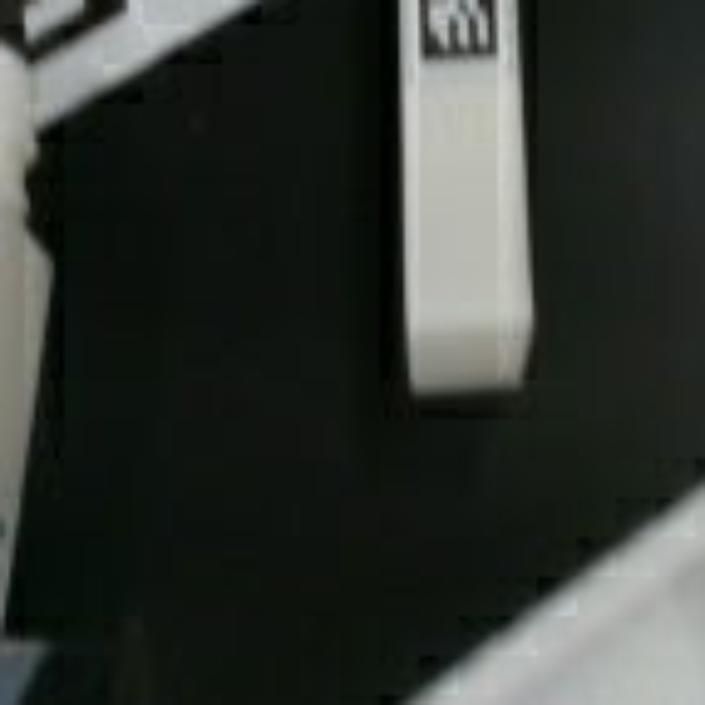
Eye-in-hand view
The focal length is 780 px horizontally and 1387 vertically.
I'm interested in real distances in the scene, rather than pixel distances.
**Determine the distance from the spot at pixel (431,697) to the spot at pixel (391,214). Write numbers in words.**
seventy-five millimetres

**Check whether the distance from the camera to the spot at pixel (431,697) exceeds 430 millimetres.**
no

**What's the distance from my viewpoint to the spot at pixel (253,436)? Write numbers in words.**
two hundred fifteen millimetres

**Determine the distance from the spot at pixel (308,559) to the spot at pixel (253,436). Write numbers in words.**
twenty-four millimetres

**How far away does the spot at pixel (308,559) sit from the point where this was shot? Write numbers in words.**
two hundred eight millimetres

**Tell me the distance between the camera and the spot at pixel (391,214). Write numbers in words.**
two hundred twenty-one millimetres

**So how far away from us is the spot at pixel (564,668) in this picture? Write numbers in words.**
one hundred ninety-four millimetres

